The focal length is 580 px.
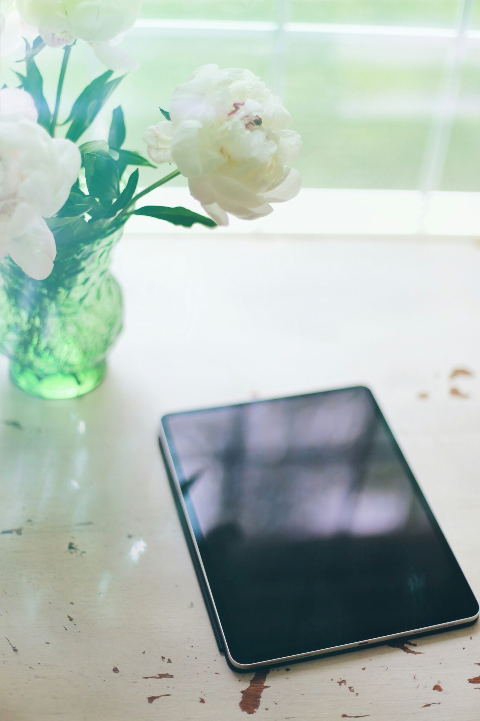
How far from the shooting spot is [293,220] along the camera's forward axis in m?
1.08

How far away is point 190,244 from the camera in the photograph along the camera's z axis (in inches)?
35.9

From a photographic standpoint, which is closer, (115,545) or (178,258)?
(115,545)

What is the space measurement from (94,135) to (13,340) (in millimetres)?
511

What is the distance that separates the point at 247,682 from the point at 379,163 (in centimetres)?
314

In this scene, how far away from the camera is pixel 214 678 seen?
0.49 meters

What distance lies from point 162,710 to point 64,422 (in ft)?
1.06

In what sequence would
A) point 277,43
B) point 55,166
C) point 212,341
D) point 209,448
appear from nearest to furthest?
point 55,166, point 209,448, point 212,341, point 277,43

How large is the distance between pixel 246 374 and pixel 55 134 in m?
0.35

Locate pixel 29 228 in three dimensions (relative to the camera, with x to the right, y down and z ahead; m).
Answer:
(-0.15, -0.09, 0.41)

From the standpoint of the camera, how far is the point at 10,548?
1.84 feet

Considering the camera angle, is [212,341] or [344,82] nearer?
[212,341]

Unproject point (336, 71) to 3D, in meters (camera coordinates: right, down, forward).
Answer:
(0.68, -2.04, 4.07)

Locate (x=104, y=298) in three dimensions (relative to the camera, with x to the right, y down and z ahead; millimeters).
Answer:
(-147, -68, 625)

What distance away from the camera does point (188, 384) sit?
719 mm

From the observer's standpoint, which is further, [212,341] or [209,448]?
[212,341]

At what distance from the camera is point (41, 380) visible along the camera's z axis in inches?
25.7

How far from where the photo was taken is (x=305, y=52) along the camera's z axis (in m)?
4.28

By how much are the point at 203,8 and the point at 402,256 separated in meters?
3.24

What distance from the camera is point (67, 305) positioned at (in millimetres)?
583

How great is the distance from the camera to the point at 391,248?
93cm

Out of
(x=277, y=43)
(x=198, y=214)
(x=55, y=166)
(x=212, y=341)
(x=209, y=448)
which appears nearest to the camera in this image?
(x=55, y=166)

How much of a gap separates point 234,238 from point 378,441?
43cm
